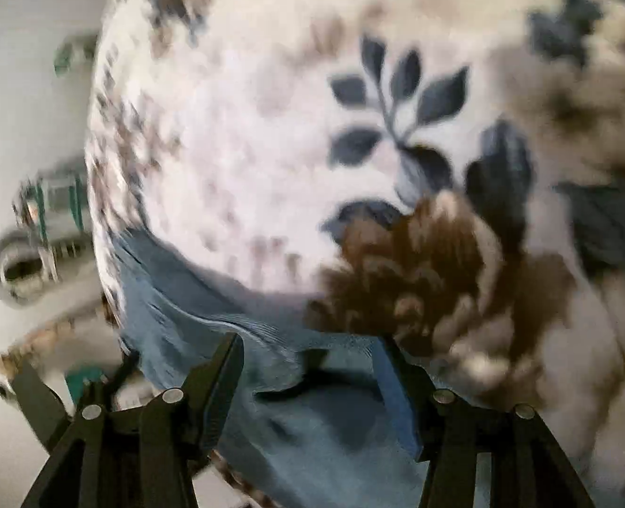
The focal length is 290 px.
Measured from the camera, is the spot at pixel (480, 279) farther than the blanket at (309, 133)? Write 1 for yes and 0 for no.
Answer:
0
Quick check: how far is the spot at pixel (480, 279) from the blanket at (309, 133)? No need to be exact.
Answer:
about 0.09 m
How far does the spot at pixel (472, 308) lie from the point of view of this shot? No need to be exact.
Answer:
about 0.09 m
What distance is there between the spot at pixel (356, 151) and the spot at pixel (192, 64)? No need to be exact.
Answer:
about 0.17 m
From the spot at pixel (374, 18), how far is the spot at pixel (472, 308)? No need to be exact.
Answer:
about 0.12 m
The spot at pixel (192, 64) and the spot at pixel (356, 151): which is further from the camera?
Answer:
the spot at pixel (192, 64)
